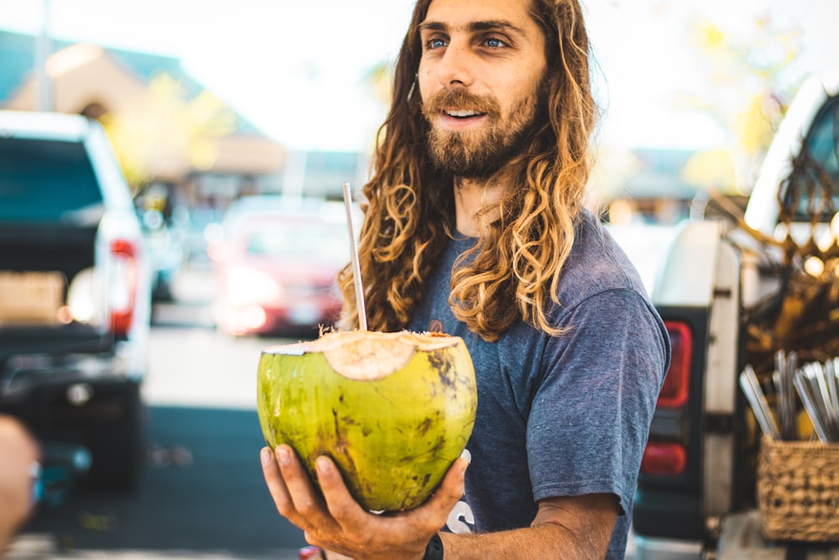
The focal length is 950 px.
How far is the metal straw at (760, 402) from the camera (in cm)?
280.5
